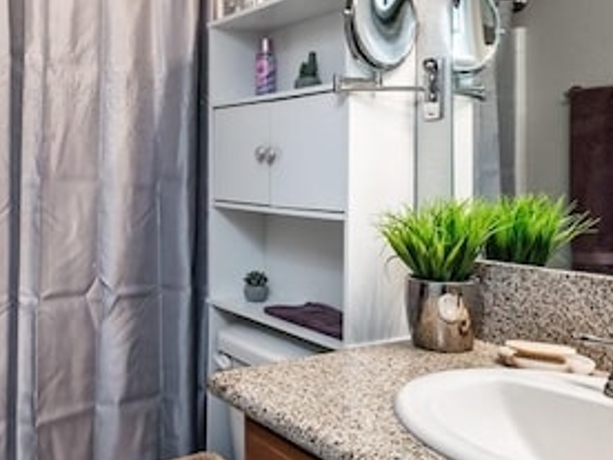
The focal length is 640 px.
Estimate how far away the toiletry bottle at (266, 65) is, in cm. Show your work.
Edge pixels: (266, 36), (265, 94)
Real size ≈ 16.0 cm
Apparent size = sqrt((266 - 265)^2 + (94 - 36)^2) = 58 px
Distance = focal length * real size / apparent size = 640 * 16.0 / 58 = 176.6 cm
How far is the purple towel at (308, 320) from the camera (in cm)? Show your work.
Edge pixels: (264, 308), (343, 335)
Real size ≈ 20.1 cm
Apparent size = sqrt((343 - 264)^2 + (335 - 308)^2) = 83 px
Distance = focal length * real size / apparent size = 640 * 20.1 / 83 = 155.0 cm
